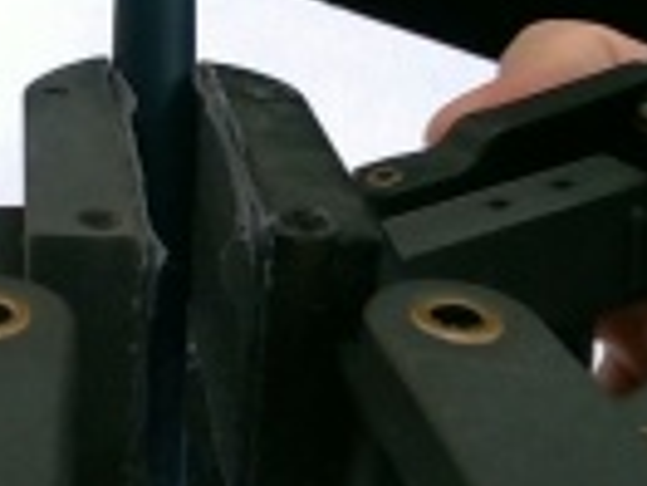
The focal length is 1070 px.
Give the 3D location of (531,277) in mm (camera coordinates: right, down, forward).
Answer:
(27, 4, 159)

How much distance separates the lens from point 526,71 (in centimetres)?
20.2

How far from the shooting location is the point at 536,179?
0.542 ft

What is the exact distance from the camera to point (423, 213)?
6.27 inches

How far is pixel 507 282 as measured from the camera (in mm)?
156

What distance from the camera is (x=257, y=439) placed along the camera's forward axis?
0.235 ft

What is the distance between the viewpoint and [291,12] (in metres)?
0.499

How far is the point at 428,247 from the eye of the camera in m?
0.150

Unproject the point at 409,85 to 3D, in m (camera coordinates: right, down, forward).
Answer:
(0.035, -0.068, 0.476)

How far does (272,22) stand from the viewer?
482mm

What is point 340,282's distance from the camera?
2.71 inches
